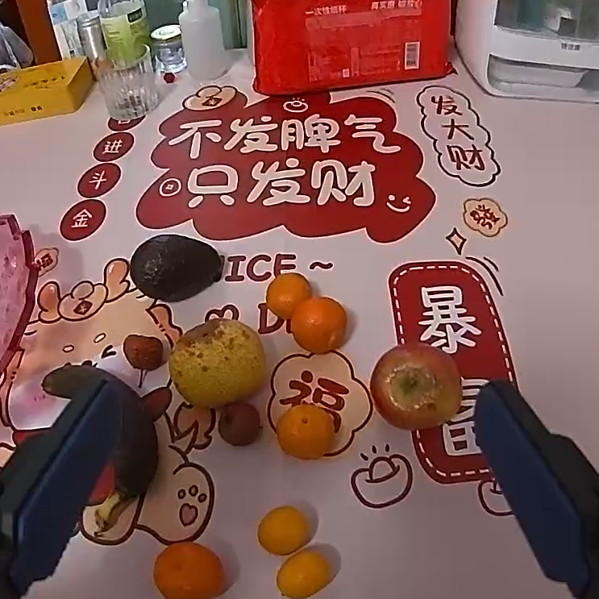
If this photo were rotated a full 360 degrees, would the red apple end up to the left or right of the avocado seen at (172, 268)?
right
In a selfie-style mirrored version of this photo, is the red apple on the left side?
yes
